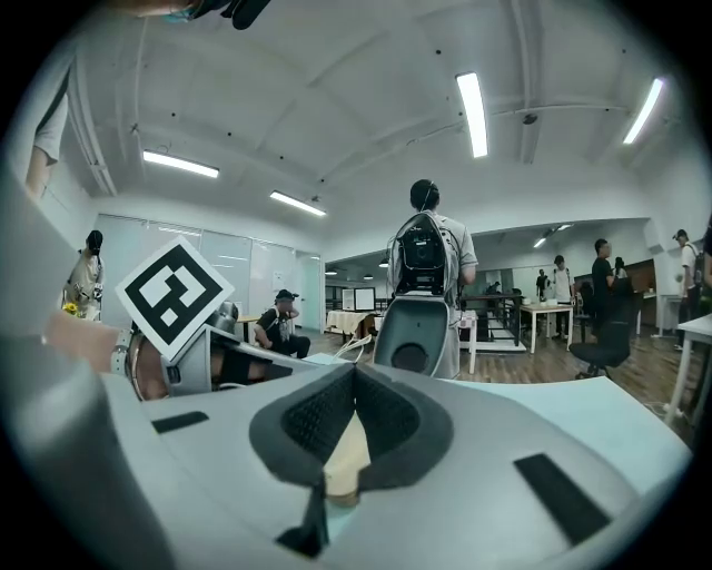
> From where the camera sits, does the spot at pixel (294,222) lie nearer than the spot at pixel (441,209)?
no
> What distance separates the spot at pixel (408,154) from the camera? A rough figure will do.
Estimated at 2.7 m.
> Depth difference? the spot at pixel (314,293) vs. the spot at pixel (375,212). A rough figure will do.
Close to 0.8 m.
